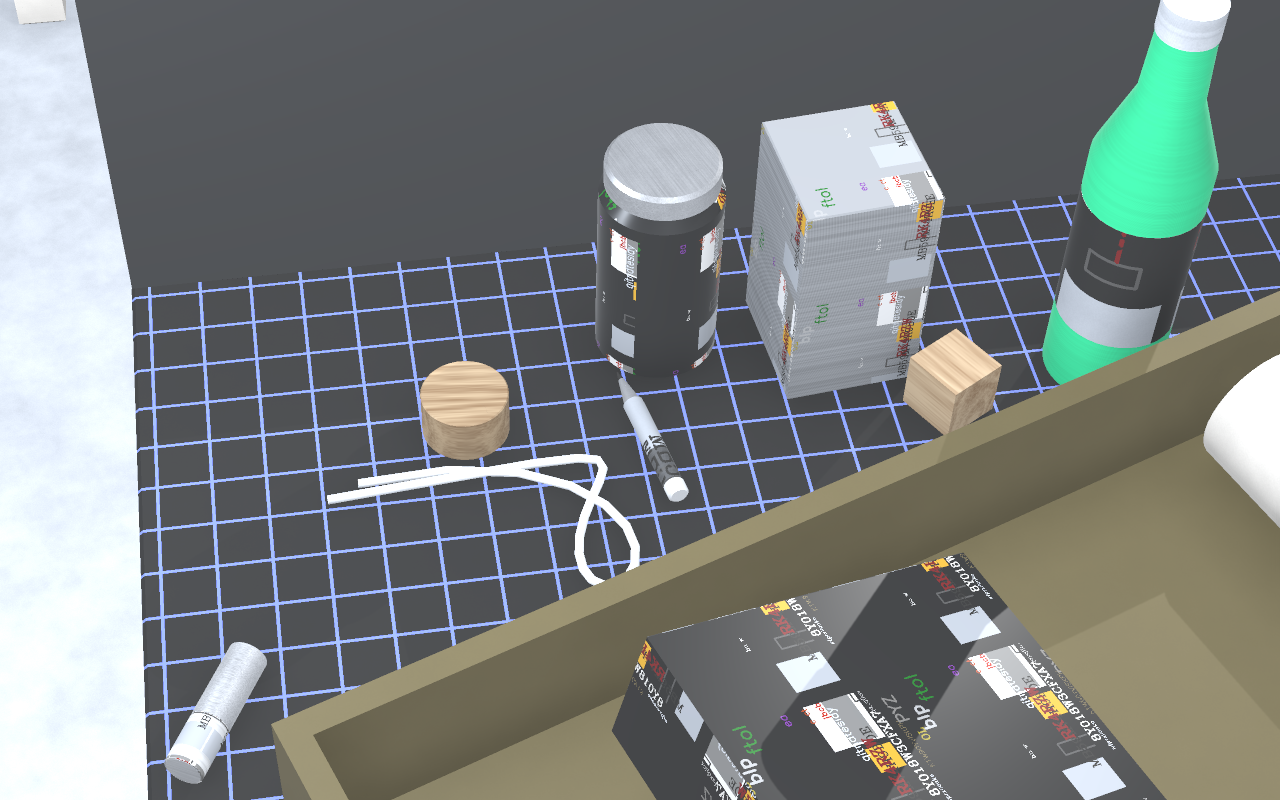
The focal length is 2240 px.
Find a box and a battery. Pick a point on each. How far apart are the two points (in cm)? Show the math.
Box: at (841, 247), depth ≈ 105.5 cm
Battery: at (215, 713), depth ≈ 97.2 cm
Offset across the image ≈ 34.8 cm
Depth offset = 105.5 − 97.2 = 8.3 cm
Straight-line distance = √(offset across the image² + depth offset²) = √(34.8² + 8.3²) = 35.8 cm
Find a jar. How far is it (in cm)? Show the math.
Location: (659, 249)
Opposite edges: (655, 377), (664, 123)
Apparent size = √((664 − 655)² + (377 − 123)²) = 254 px
Real size ≈ 13.1 cm
Depth = focal length × real size / apparent size = 2240 × 13.1 / 254 = 115.5 cm
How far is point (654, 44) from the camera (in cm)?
122.7
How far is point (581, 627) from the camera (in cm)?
94.6
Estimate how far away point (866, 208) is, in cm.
104.2
